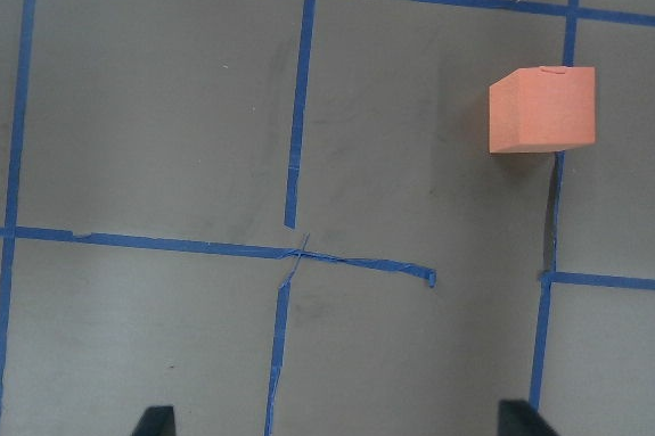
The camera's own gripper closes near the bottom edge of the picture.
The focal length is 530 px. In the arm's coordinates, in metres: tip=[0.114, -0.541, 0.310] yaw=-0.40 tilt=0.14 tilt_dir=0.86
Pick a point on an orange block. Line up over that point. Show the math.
Orange block: pixel (540, 106)
Going straight down, the gripper lands at: (295, 300)
Gap right in the image ~ 0.192 m
Gap up in the image ~ 0.155 m
Image right, in the arm's axes = (cos(yaw), sin(yaw)) = (cos(-0.40), sin(-0.40)) = (0.921, -0.389)
Image up, in the arm's axes = (-sin(yaw), cos(yaw)) = (0.389, 0.921)
Move = gap right * image right + gap up * image up = 0.192 * (0.921, -0.389) + 0.155 * (0.389, 0.921) = (0.237, 0.068) m
Goal = tip + move = (0.114, -0.541) + (0.237, 0.068) = (0.351, -0.473) m
Distance to move = sqrt(0.237**2 + 0.068**2) = 0.247 m
Already lined up (within 0.02 m)? 0.247 >= 0.02, so no
